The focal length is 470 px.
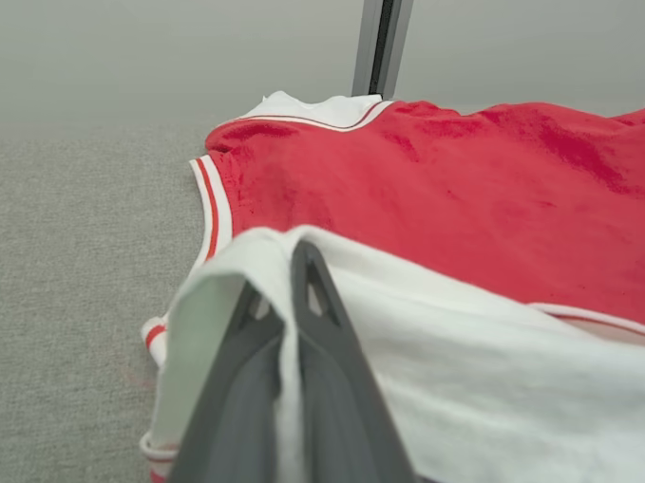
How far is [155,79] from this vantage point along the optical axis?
63.5cm

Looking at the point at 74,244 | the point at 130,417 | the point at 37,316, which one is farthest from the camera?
the point at 74,244

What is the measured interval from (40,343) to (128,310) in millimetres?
38

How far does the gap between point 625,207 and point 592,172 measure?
38 millimetres

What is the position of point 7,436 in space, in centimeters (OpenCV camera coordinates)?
(-11.4, 7.1, 16.1)

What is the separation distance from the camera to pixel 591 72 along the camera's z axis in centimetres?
81.2

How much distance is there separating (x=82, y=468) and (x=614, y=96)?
3.251ft

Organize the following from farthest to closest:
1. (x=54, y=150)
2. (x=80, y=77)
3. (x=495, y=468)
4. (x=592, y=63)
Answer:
(x=592, y=63) → (x=80, y=77) → (x=54, y=150) → (x=495, y=468)

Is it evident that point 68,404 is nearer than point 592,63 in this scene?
Yes

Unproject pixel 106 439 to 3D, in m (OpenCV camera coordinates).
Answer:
(-0.078, 0.072, 0.165)

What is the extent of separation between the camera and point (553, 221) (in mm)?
278

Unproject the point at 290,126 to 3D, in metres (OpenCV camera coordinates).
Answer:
(-0.023, -0.079, 0.316)

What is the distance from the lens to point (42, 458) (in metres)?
0.157

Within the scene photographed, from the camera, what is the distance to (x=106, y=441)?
0.164 meters

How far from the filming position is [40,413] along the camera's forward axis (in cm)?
16.9

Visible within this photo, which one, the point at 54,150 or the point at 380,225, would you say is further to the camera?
the point at 54,150

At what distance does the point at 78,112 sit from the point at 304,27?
0.344 meters

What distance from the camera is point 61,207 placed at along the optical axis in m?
0.264

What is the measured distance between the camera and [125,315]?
206 millimetres

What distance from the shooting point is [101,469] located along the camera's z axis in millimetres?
157

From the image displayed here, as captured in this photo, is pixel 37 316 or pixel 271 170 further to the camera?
pixel 271 170

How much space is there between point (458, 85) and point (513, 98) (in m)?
0.112

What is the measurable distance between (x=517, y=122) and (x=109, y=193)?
29.4cm
